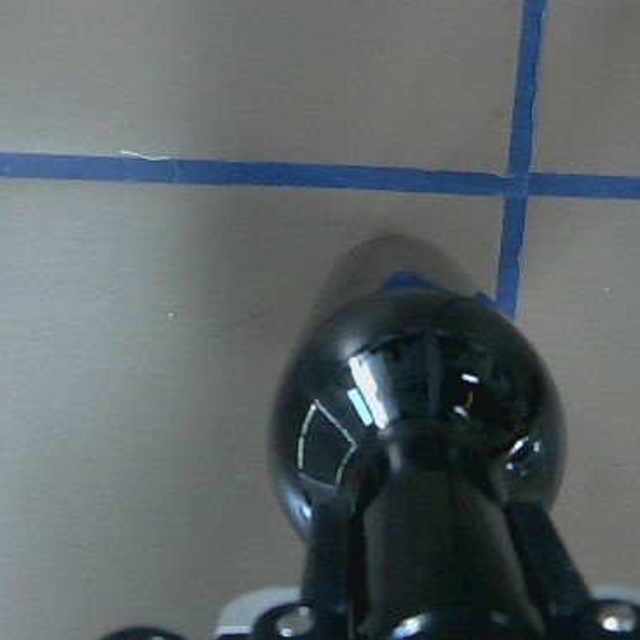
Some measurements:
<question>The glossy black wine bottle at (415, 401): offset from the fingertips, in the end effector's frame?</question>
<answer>Left by 0.1 inches, up by 1.0 inches and forward by 0.8 inches.</answer>
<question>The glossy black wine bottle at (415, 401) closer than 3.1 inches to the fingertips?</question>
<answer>Yes.</answer>
